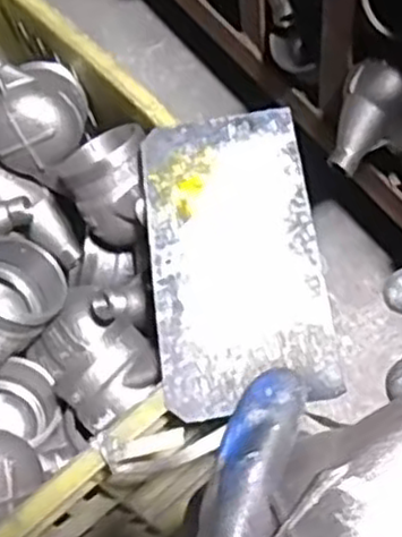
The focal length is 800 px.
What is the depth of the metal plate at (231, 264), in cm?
58.4
